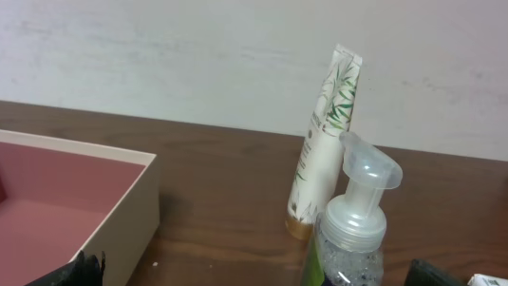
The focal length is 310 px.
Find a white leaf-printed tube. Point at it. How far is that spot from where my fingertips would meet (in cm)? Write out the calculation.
Where the fingertips would meet: pixel (250, 282), depth: about 9.5 cm
White leaf-printed tube: pixel (318, 166), depth: about 30.8 cm
Forward = object depth - fingertip depth = 30.8 - 9.5 = 21.3 cm
Right of the fingertips: about 6.7 cm
Down from the fingertips: about -3.8 cm
Total distance = sqrt(forward^2 + right^2 + down^2) = sqrt(21.3^2 + 6.7^2 + (-3.8)^2) = 22.6 cm
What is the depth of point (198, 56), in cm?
54.0
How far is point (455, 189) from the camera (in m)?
0.499
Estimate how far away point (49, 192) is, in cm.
34.9
